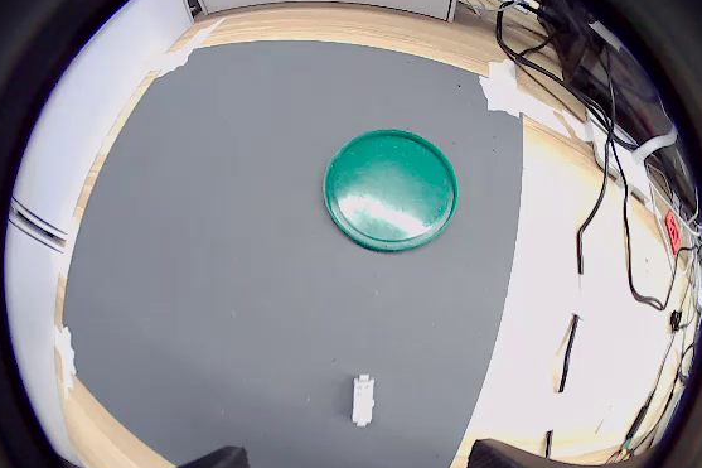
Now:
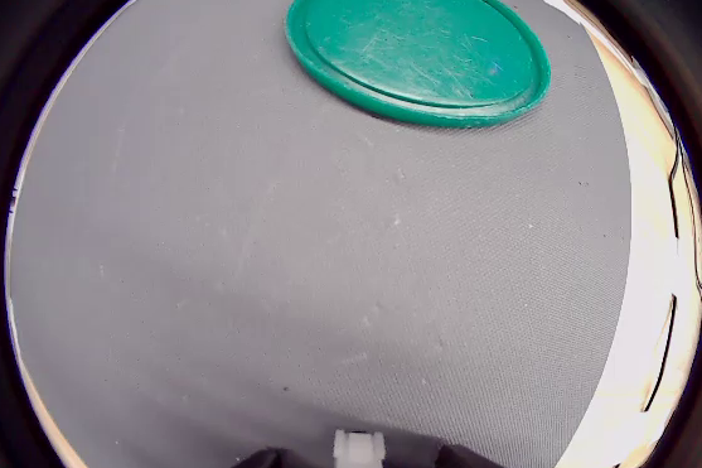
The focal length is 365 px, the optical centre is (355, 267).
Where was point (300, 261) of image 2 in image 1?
[340, 306]
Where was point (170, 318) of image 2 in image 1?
[281, 331]
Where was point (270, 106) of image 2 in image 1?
[322, 240]
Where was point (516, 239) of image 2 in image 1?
[427, 292]
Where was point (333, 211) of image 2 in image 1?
[351, 286]
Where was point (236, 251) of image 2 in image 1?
[313, 302]
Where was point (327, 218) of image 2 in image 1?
[349, 289]
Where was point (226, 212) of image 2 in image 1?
[307, 287]
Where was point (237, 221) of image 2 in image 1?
[313, 290]
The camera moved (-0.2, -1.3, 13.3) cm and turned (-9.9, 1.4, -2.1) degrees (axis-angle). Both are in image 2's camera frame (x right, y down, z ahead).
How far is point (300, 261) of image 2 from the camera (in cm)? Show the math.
In image 1: (340, 306)
Lens distortion: small
Without the rotation = (340, 306) rotated by (9.9, -1.4, 2.1) degrees = (331, 242)
Parallax in x = 331 - 300 = 31 px
Pixels from centre = 331 - 355 = -24 px
Depth = (focal length * move right - pixels from centre * move ahead) / parallax = (365 * (-0.2) - (-24) * 13.3) / 31 = (-73 - (-319.2)) / 31 = 246.2 / 31 = 7.9 cm
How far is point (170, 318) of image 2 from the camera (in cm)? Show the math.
In image 1: (281, 331)
Lens distortion: too large to triangulate
Depth ≈ 8.1 cm
